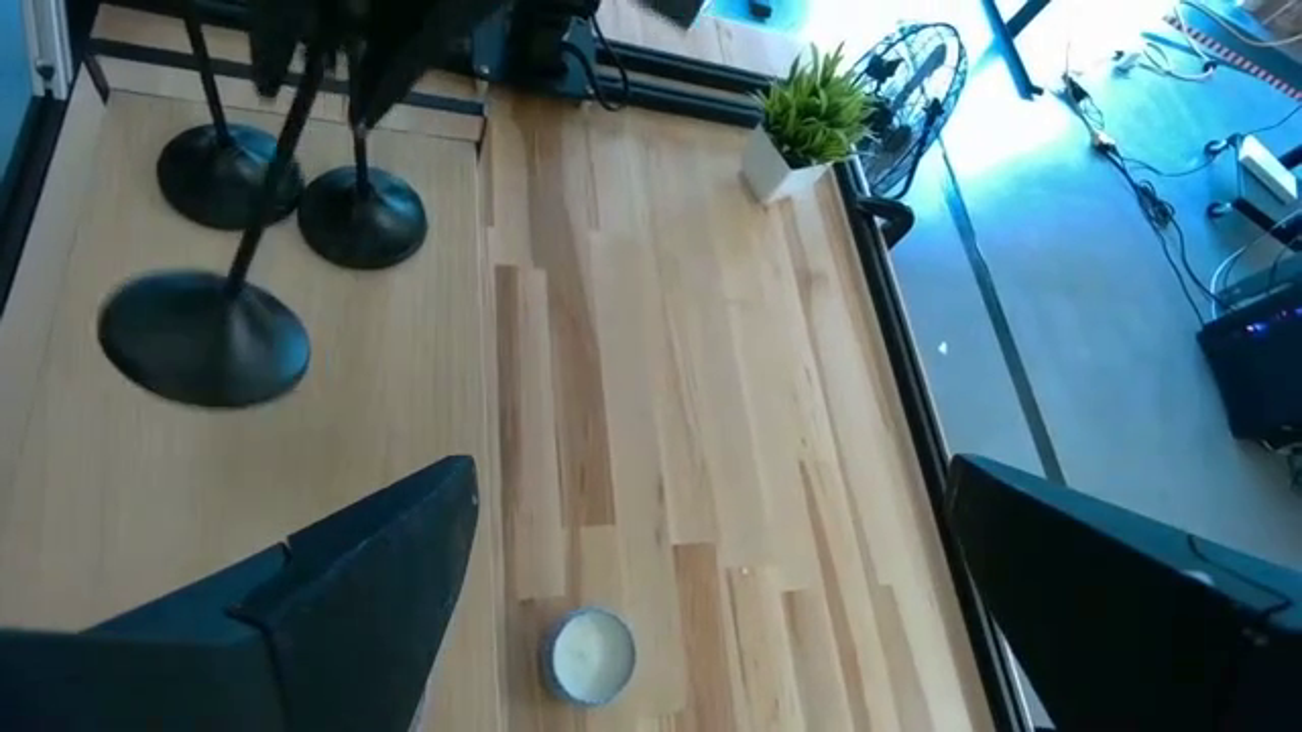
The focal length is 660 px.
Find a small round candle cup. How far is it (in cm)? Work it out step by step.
Pixel: (590, 651)
Edges: (542, 657), (633, 657)
Size in pixels = 633 - 542 = 91 px
Real size: about 6.2 cm
Depth = focal length * real size / size in pixels = 660 * 6.2 / 91 = 45.0 cm
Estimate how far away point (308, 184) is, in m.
0.380
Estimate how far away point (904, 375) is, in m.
0.687
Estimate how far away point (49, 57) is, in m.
0.492
